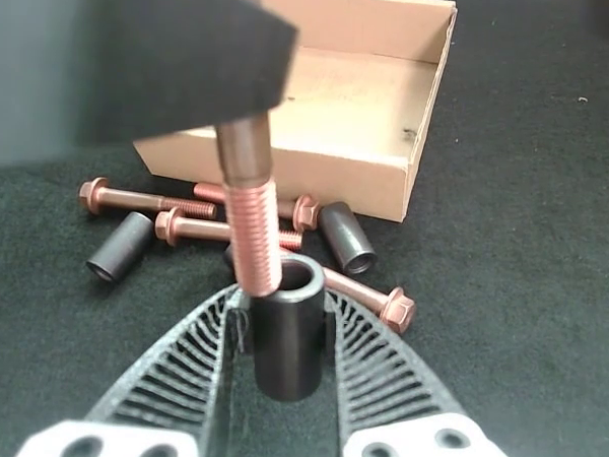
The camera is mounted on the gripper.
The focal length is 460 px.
how far away is the point at (537, 142) from the camera in this shot
Tell me briefly.
Its depth is about 27.2 centimeters.
is the point at (478, 1) further away than 80 centimeters from cam
Reply YES or NO.
NO
Which object lies further away from the lens, the point at (388, 142) or the cardboard box at (314, 177)? Tell me briefly.
The point at (388, 142) is further away.
Check whether the point at (358, 441) lies at a greater depth than the sleeve at (285, 353). Reply YES or NO.
NO
Of the two, the point at (608, 192) and the point at (143, 387), which is closest to the camera? Tell me briefly.
the point at (143, 387)
How far away from the viewer does the point at (583, 191) sit? Tell me briefly.
Looks like 24.8 centimeters.
